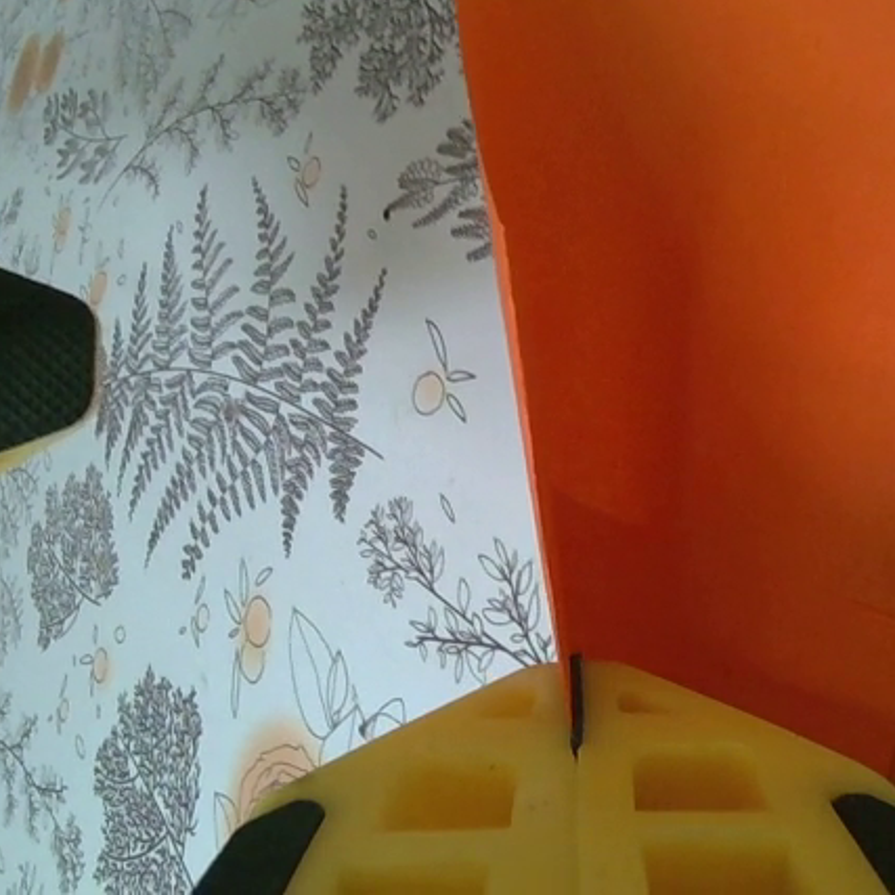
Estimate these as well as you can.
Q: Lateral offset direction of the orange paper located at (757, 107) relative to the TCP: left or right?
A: right
